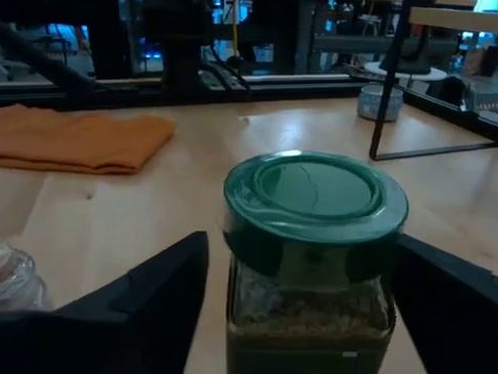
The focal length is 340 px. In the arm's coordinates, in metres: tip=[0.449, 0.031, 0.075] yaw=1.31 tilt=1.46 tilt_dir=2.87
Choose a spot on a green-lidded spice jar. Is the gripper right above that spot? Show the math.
Green-lidded spice jar: pixel (317, 207)
Where the gripper would land: (296, 245)
Error right in the image ≈ 0.003 m
Error up in the image ≈ -0.015 m (as if seen from straight overhead; perspective puts the point's pixel above the landing spot)
Image right, in the arm's axes = (cos(yaw), sin(yaw)) = (cos(1.31), sin(1.31)) = (0.258, 0.966)
Image up, in the arm's axes = (-sin(yaw), cos(yaw)) = (-0.966, 0.258)
Move = error right × image right + error up × image up = 0.003 × (0.258, 0.966) + (-0.015) × (-0.966, 0.258) = (0.015, -0.001) m
New position = tip + move = (0.449, 0.031) + (0.015, -0.001) = (0.464, 0.030) m
Distance to move = √(0.015² + (-0.001)²) = 0.015 m
Lined up (within 0.02 m)? 0.015 < 0.02, so yes
